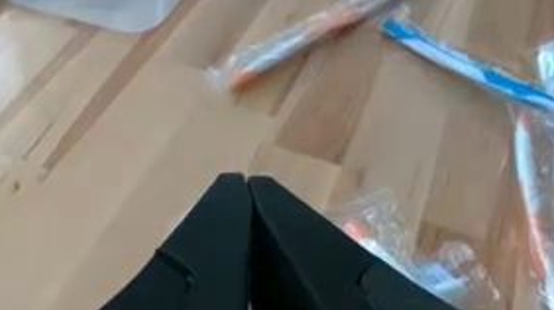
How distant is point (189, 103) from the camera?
1.200 feet

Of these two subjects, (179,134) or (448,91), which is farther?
(448,91)

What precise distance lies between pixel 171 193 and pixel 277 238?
9.34 inches

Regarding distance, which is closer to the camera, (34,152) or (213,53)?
(34,152)

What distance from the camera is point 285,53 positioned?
397 millimetres

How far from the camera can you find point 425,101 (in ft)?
1.27

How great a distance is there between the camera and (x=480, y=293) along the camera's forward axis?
29.3 centimetres

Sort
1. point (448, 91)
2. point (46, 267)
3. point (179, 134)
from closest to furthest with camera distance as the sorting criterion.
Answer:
point (46, 267)
point (179, 134)
point (448, 91)

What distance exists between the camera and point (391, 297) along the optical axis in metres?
0.07

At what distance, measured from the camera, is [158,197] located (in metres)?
0.31

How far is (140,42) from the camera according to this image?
40.3cm

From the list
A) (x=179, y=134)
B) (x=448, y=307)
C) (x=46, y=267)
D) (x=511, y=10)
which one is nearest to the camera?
(x=448, y=307)

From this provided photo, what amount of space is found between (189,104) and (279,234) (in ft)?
0.94

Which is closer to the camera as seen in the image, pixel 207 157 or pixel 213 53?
pixel 207 157

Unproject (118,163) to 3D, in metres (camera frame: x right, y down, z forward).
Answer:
(-0.083, 0.005, 0.326)

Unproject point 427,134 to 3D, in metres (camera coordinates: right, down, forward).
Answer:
(0.081, -0.012, 0.365)

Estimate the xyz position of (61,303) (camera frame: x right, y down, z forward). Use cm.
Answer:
(-9.1, 6.3, 26.5)

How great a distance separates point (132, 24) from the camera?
15.82 inches

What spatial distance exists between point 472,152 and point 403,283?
0.980 ft

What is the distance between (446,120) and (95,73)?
0.21 meters

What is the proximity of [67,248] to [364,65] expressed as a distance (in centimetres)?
21.6

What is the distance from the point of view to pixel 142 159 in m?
0.33

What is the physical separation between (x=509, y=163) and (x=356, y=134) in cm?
8.0
